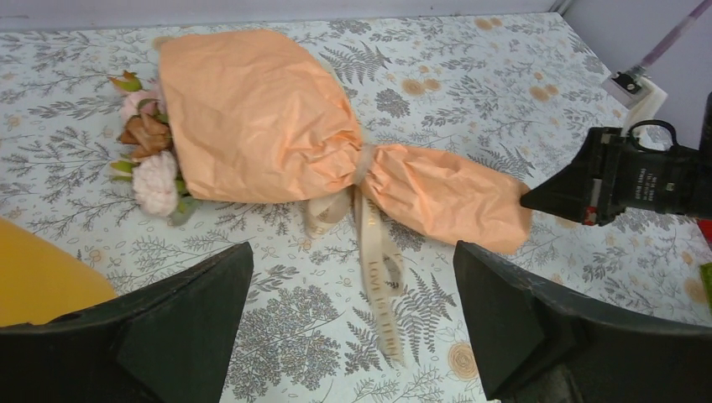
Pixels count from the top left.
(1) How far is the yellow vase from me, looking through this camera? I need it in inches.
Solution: about 9.7 inches
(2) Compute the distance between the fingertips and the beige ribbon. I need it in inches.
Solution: about 12.2 inches
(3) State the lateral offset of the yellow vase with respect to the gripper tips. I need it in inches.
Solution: left by 8.2 inches
